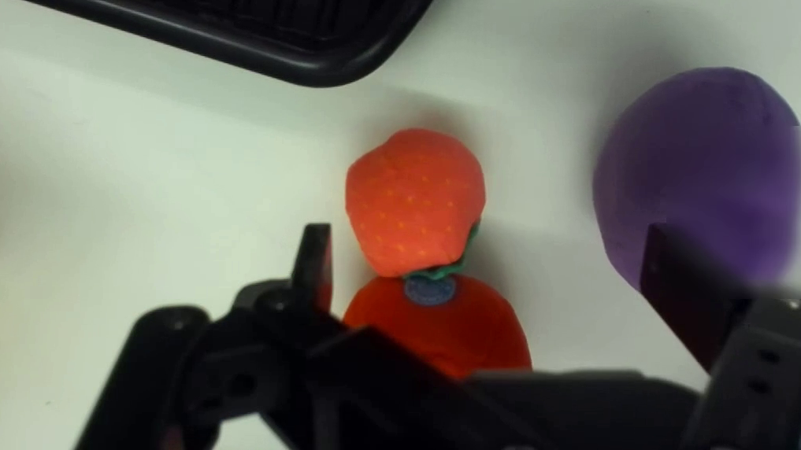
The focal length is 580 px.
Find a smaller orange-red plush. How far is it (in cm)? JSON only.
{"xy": [462, 334], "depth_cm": 20.7}
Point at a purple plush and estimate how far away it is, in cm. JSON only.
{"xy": [701, 161], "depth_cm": 16.5}
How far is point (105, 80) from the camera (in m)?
0.252
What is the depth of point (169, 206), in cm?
26.7
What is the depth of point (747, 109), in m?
0.167
